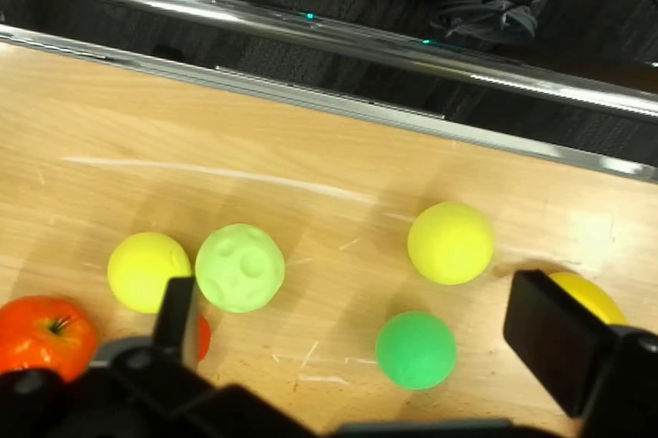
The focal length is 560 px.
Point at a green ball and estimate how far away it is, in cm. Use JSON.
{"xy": [416, 350], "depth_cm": 41.3}
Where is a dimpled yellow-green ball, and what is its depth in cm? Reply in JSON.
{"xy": [240, 268], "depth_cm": 39.3}
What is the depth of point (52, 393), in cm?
9.8
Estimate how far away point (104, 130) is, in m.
0.429
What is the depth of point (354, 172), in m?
0.419
